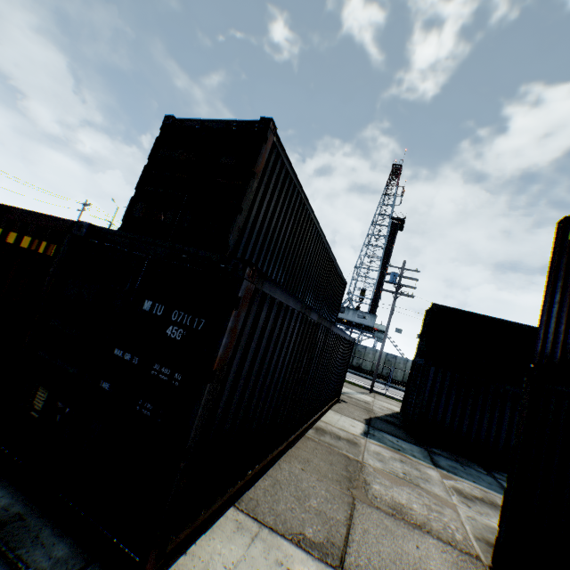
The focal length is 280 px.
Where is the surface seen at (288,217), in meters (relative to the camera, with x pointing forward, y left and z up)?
(6.95, -0.08, 1.64)

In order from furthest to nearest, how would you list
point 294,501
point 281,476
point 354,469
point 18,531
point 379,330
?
point 379,330 → point 354,469 → point 281,476 → point 294,501 → point 18,531

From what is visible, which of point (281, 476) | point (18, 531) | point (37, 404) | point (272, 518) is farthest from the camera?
point (281, 476)

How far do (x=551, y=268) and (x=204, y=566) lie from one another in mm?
6946

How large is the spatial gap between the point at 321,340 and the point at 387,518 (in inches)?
136

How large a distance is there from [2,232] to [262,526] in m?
5.63

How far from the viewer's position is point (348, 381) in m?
21.9

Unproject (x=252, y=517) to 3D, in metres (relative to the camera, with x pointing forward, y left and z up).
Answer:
(3.79, 0.43, -3.08)

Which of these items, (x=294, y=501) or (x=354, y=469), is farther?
(x=354, y=469)

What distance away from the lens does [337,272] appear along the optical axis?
542 inches

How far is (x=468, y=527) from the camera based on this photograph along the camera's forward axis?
5348 mm

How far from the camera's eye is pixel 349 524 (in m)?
4.30

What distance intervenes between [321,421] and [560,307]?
6.90 meters

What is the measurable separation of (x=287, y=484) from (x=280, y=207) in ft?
17.7

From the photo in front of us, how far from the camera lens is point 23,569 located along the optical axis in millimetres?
2324

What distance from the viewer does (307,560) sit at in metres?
3.35

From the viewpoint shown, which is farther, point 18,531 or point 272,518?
point 272,518

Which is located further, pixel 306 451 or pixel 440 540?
pixel 306 451

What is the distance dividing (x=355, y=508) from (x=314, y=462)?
4.46 ft

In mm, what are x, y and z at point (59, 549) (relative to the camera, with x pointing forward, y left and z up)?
(2570, 2036, -2390)

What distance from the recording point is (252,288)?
9.62ft

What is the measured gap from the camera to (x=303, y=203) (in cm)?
768

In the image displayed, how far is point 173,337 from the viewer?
2879 mm
